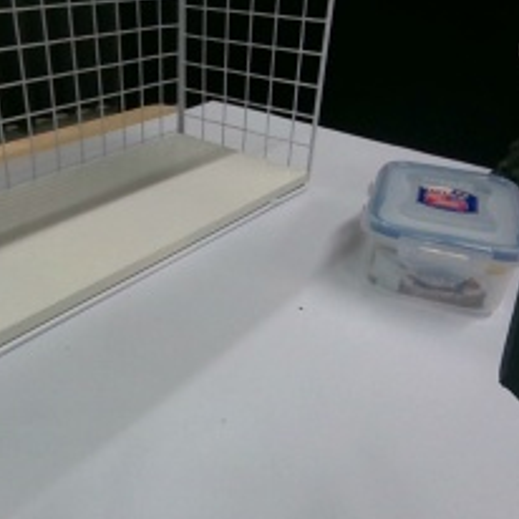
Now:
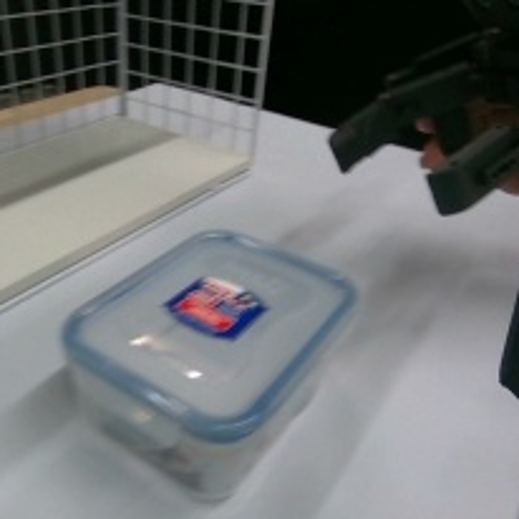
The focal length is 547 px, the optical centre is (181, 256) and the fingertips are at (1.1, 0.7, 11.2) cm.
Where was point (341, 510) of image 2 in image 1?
[385, 508]
